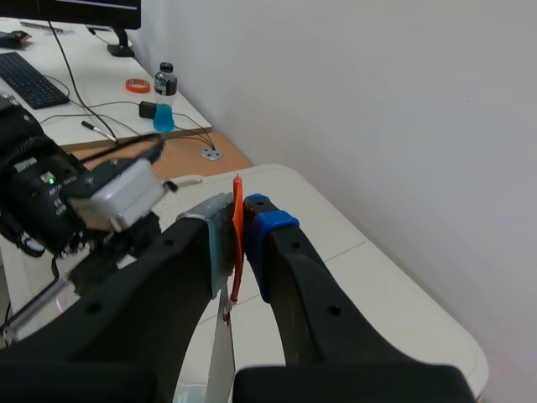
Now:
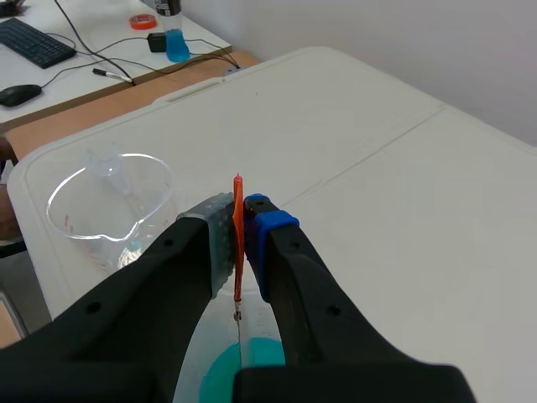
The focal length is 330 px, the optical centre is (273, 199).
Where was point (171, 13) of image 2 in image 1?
[167, 93]
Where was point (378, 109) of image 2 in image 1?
[317, 232]
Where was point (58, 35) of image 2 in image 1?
[55, 80]
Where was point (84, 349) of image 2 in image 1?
on the gripper
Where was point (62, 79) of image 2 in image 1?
[51, 123]
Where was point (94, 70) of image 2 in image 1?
[83, 123]
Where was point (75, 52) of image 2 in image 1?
[69, 100]
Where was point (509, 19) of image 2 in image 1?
[418, 185]
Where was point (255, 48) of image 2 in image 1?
[232, 136]
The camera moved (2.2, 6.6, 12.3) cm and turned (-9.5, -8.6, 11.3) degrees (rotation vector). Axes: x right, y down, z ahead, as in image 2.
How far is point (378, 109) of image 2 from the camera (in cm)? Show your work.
Match in image 1: (317, 232)
Lens distortion: small
With the camera's turn undone = (317, 232) rotated by (9.5, 8.6, -11.3) degrees = (369, 163)
Disparity in y = 163 - 109 = 54 px
Pixels from centre = 163 - 199 = -36 px
Depth = (focal length * move down - pixels from centre * move ahead) / disparity = (330 * 6.6 - (-36) * 12.3) / 54 = (2178 - (-442.8)) / 54 = 2620.8 / 54 = 48.5 cm
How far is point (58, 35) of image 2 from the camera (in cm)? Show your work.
Match in image 1: (55, 80)
Lens distortion: small
With the camera's turn undone = (55, 80) rotated by (9.5, 8.6, -11.3) degrees = (86, 69)
Disparity in y = 69 - 35 = 34 px
Pixels from centre = 69 - 199 = -130 px
Depth = (focal length * move down - pixels from centre * move ahead) / disparity = (330 * 6.6 - (-130) * 12.3) / 34 = (2178 - (-1599)) / 34 = 3777 / 34 = 111.1 cm
